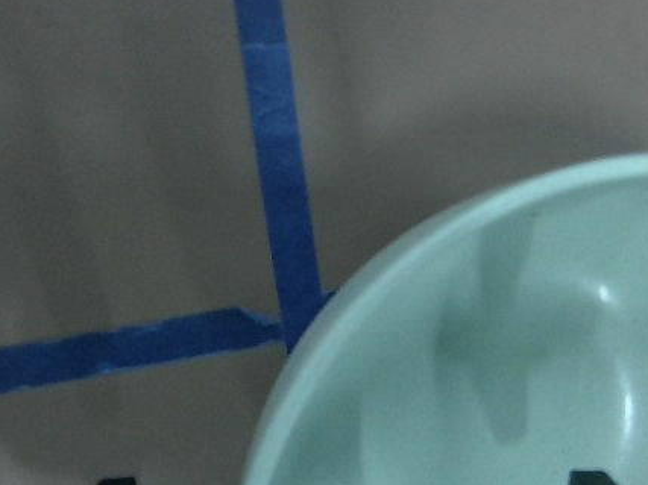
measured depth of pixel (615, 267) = 6.1 inches
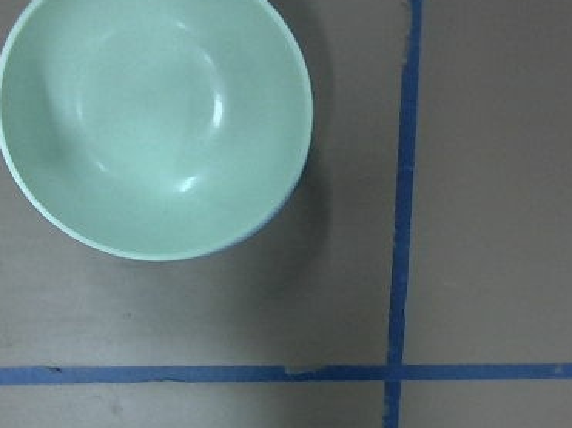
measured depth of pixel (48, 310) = 15.8 inches
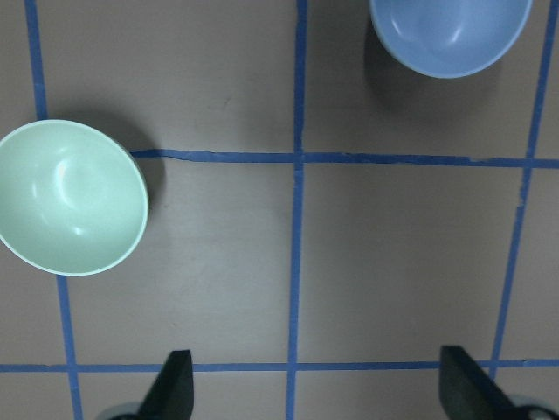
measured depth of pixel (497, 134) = 16.3 inches
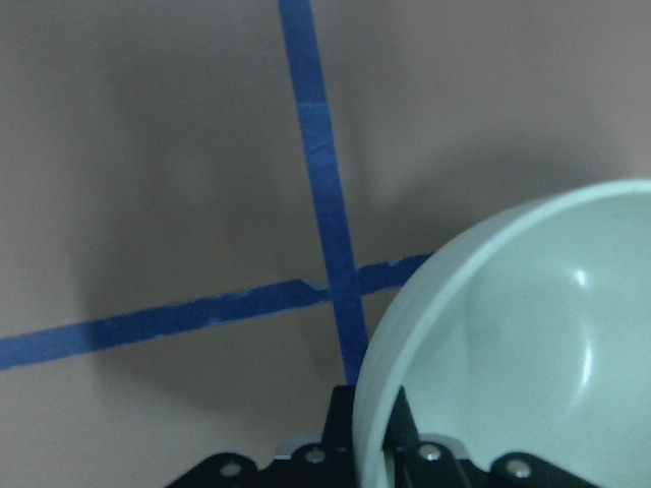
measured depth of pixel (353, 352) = 6.6 inches
